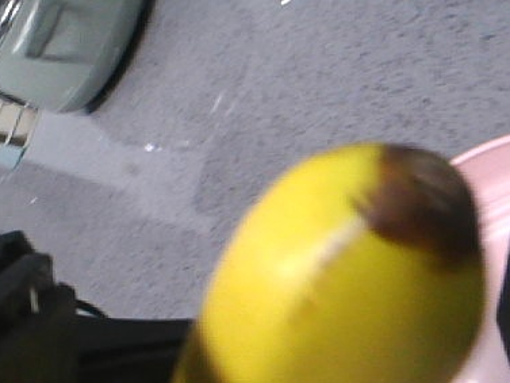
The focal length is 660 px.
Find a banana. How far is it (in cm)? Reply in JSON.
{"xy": [337, 322], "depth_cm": 9.2}
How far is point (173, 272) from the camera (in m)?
0.510
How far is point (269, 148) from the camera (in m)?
0.465
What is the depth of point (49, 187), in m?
0.864
